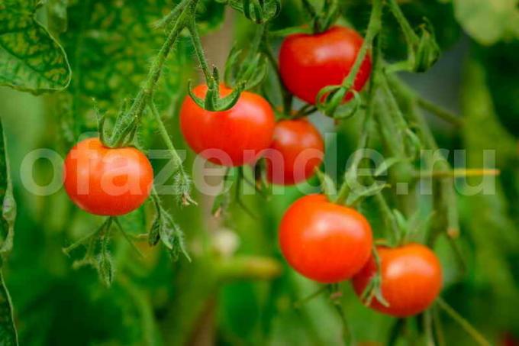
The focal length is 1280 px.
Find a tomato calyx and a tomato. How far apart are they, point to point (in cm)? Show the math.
Tomato calyx: pixel (214, 95), depth ≈ 46.1 cm
Tomato: pixel (228, 128), depth ≈ 49.3 cm
Offset across the image ≈ 1.1 cm
Depth offset = 49.3 - 46.1 = 3.2 cm
Total distance = √(offset across the image² + depth offset²) = √(1.1² + 3.2²) = 3.4 cm
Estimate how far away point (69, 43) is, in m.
0.587
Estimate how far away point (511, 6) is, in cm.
64.6
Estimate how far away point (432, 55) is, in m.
0.512
